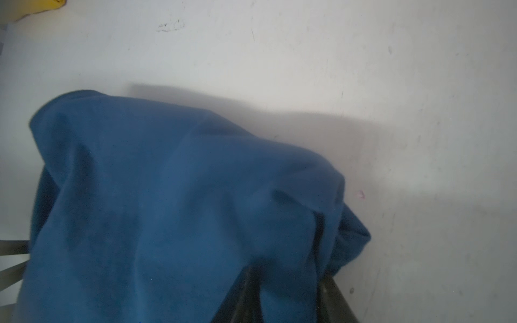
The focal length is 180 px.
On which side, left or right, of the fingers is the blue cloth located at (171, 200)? left
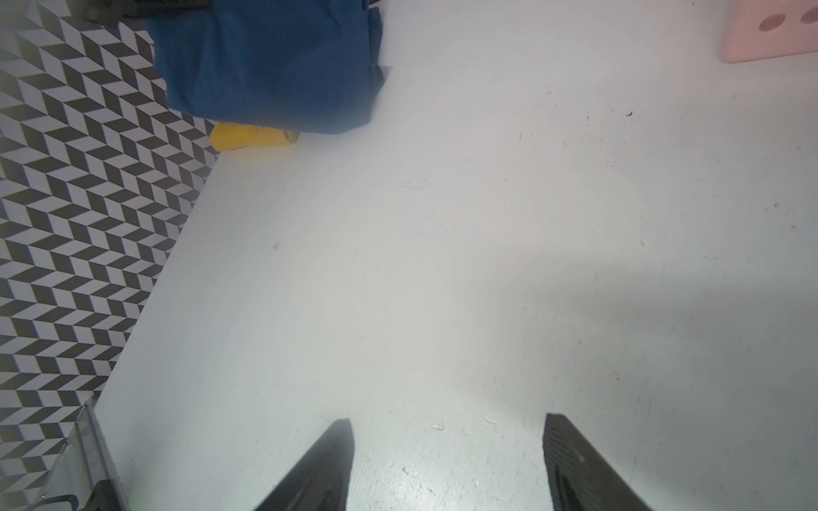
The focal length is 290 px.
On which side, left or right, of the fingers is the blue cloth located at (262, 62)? left
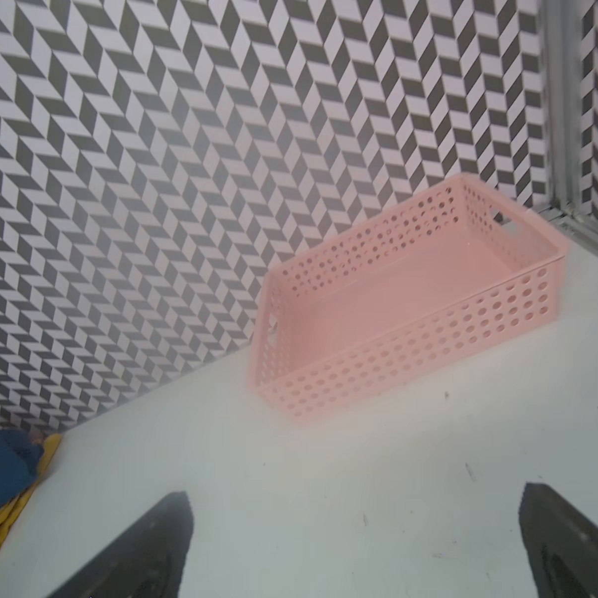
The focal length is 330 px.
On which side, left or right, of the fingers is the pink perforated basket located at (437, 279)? right
